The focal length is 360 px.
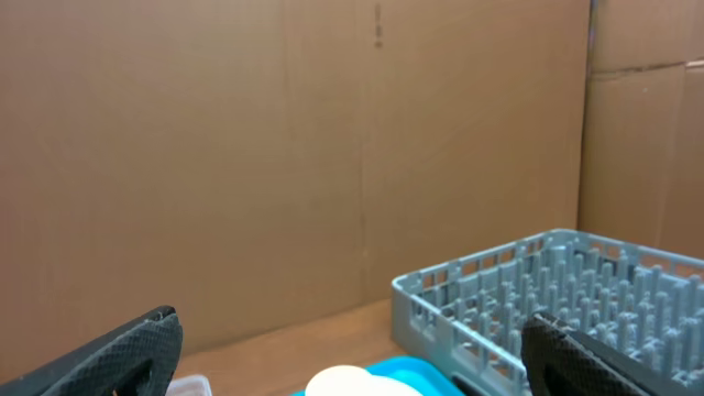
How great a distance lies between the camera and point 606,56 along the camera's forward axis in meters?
0.93

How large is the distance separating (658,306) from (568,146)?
486 mm

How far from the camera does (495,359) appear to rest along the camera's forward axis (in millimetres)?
452

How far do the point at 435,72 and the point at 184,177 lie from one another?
1.721 ft

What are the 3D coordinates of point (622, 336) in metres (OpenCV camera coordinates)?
(0.426, 0.217, 0.561)

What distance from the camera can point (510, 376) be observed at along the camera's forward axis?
430 millimetres

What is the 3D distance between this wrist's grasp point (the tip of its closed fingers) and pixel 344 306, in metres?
0.69

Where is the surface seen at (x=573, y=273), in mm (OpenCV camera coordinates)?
(474, 160, 764)

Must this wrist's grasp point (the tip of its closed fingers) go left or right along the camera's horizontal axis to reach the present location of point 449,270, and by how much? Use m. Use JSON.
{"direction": "right", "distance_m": 0.188}

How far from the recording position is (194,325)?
24.94 inches

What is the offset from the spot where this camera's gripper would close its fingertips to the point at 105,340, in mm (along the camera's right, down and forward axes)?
(-49, -5, -24)

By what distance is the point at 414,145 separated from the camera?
74.9 cm

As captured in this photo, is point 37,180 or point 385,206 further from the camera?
point 385,206

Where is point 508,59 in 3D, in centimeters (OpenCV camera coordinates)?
(35.8, -32.1, 81.9)

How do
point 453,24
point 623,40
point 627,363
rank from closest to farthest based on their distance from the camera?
point 627,363
point 453,24
point 623,40

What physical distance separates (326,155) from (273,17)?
250 millimetres

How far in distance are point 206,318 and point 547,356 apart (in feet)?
2.17

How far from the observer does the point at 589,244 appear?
0.78 m

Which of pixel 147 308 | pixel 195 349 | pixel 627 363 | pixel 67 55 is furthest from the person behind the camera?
pixel 195 349

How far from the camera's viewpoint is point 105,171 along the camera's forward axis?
538mm

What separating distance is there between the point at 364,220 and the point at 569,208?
64.9cm

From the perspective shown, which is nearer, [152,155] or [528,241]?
[152,155]

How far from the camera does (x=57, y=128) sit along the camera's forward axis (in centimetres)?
50.5

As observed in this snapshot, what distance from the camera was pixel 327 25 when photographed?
24.82 inches

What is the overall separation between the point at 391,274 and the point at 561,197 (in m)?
0.56

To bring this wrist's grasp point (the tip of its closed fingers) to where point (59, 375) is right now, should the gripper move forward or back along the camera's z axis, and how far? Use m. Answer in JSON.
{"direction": "back", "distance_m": 0.036}

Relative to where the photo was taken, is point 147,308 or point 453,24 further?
point 453,24
